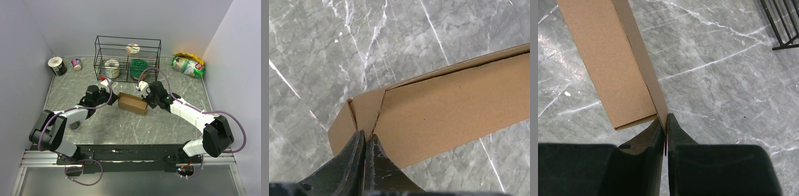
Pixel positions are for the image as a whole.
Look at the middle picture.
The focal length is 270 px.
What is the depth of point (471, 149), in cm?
29.1
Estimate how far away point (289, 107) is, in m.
0.245
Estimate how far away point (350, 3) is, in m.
0.304
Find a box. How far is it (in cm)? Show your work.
Pixel: (467, 109)
Endpoints: (453, 64), (476, 138)
Apparent span = √((476 − 453)² + (138 − 64)²) = 77 px
Physical span ≈ 5.4 cm
Distance from the camera = focal length × physical span ÷ apparent span = 270 × 5.4 ÷ 77 = 18.9 cm
